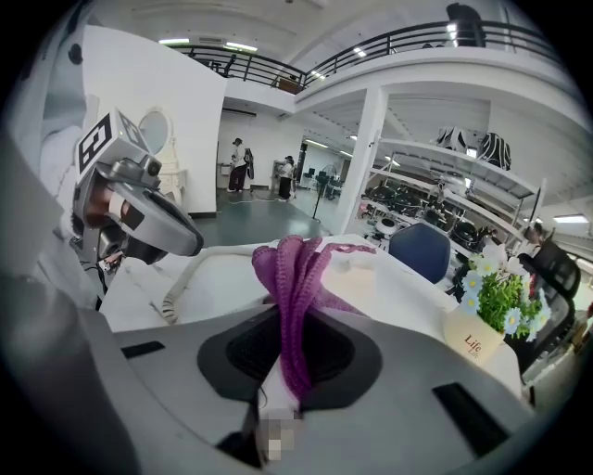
Input: Is the point at (x=349, y=150) or the cloth located at (x=295, y=278) the nearer one?
Output: The cloth located at (x=295, y=278).
Input: How far does the camera sit from the point at (x=388, y=174)? Report lengths in metres.
Output: 1.46m.
Input: Is the point at (x=256, y=141) or is the point at (x=277, y=109) the farther one from the camera?
Output: The point at (x=256, y=141).
Input: Given 1m, is the point at (x=315, y=109) nearer the camera than that?
Output: No.
Input: Straight-line distance, the point at (x=315, y=109) to the cloth located at (x=295, y=278)? Report lengths in metres.
Output: 3.81m.
Input: For this image, determine the depth of the point at (x=334, y=123). Report lengths in metres.
Output: 3.46m.
